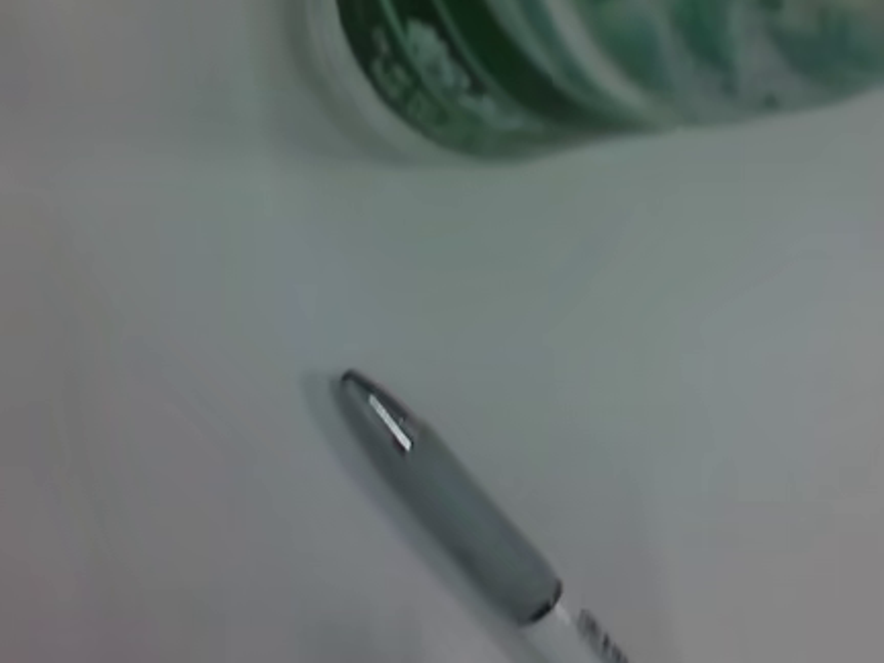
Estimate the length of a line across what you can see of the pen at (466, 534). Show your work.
Real size ≈ 1.2 cm
Edge pixels: (448, 551), (497, 508)
Size in the image = √((497 − 448)² + (551 − 508)²) = 65 px
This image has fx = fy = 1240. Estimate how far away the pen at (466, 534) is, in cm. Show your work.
Distance from the camera = focal length × real size / size in the image = 1240 × 1.2 / 65 = 22.9 cm
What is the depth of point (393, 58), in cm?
17.7
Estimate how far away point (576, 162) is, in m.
0.241
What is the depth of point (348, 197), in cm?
22.6
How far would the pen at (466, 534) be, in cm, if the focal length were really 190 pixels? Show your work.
Distance from the camera = focal length × real size / size in the image = 190 × 1.2 / 65 = 3.5 cm
